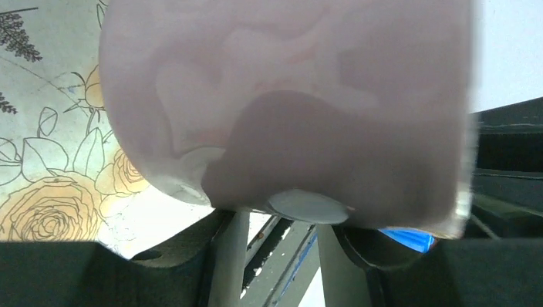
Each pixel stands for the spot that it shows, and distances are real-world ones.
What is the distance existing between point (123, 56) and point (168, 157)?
2.7 centimetres

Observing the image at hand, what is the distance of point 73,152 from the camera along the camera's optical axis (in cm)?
13.1

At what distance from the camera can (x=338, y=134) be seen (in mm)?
69

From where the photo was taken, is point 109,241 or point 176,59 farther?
point 109,241

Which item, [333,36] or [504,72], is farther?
[504,72]

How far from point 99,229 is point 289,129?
0.377 ft

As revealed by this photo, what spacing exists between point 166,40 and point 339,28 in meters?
0.040

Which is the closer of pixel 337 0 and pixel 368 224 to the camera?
pixel 337 0

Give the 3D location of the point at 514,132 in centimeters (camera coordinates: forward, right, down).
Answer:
(11.6, 9.0, -0.8)

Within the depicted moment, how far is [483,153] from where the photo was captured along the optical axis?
0.406ft

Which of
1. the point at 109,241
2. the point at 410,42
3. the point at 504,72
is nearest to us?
the point at 410,42

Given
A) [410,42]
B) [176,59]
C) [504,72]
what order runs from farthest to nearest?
[504,72] → [176,59] → [410,42]

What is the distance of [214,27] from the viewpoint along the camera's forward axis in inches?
2.86

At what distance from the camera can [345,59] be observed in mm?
63

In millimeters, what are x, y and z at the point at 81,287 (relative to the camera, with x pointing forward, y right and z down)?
(33, -19, 13)

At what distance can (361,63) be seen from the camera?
0.062 m

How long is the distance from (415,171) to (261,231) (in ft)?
0.727

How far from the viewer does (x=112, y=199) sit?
15.0 cm

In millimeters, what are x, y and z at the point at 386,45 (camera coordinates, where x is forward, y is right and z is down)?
(59, 21, -20)

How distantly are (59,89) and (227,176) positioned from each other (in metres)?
0.080

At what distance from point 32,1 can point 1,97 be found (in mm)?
32

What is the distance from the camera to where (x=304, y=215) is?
9.1 cm

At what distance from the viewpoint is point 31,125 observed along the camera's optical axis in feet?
0.383
